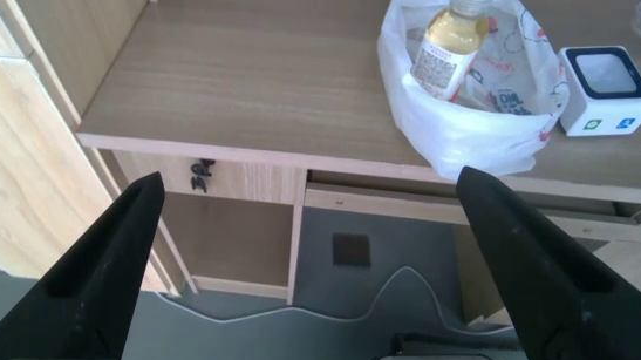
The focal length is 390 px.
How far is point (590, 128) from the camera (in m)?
0.486
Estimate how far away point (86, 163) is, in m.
0.559
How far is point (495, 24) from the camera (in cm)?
54.5
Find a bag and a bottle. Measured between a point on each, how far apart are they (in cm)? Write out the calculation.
Bag: pixel (488, 137), depth ≈ 38.9 cm
Bottle: pixel (458, 27), depth ≈ 39.8 cm
Offset in the image plane ≈ 11.8 cm
Depth offset = 39.8 - 38.9 = 0.9 cm
Straight-line distance = sqrt(offset in the image plane^2 + depth offset^2) = sqrt(11.8^2 + 0.9^2) = 11.8 cm
